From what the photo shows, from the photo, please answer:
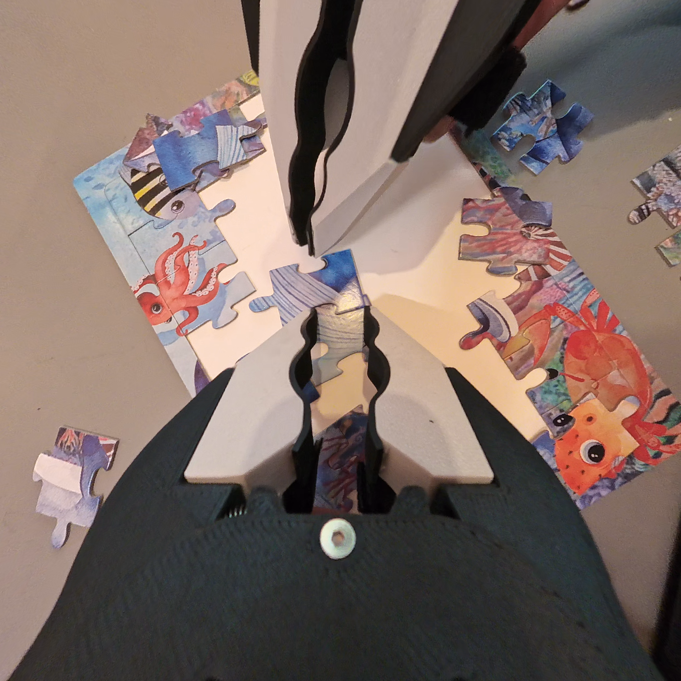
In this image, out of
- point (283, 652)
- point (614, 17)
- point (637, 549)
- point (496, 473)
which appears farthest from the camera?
point (614, 17)

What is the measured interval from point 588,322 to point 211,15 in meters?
0.28

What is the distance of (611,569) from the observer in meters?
0.14

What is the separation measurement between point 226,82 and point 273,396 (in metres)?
0.20

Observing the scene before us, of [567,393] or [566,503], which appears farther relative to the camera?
[567,393]

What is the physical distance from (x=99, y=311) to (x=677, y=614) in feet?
1.08

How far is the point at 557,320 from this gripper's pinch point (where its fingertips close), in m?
0.12

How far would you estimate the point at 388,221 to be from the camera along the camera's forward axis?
0.527ft

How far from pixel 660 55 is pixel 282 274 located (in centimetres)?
24.7

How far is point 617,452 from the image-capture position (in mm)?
145

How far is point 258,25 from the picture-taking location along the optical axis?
0.310 feet

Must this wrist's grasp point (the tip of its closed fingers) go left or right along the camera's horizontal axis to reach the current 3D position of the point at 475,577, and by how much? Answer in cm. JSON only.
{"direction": "right", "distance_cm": 2.1}

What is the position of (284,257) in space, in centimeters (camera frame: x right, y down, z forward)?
(-3.2, -4.7, 16.2)

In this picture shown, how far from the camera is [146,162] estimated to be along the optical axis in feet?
0.55

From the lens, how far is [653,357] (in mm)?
149

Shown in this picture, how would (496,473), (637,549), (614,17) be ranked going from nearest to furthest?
(496,473) → (637,549) → (614,17)

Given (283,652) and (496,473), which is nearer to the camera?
(283,652)

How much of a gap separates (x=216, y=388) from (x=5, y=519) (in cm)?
18.1

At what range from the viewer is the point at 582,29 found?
0.539 ft

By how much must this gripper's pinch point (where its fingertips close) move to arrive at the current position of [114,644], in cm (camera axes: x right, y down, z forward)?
(-3.1, 5.7, -11.3)

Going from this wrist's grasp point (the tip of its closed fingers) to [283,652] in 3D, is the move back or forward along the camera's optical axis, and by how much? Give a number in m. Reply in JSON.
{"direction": "back", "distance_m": 0.114}

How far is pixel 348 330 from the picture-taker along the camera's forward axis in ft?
0.51

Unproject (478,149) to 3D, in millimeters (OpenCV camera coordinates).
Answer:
(78, -108, 162)

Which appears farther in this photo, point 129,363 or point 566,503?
point 129,363

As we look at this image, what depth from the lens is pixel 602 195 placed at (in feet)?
0.52

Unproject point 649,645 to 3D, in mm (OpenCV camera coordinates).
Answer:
(150, 148, 139)

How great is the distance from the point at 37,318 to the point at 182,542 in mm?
192
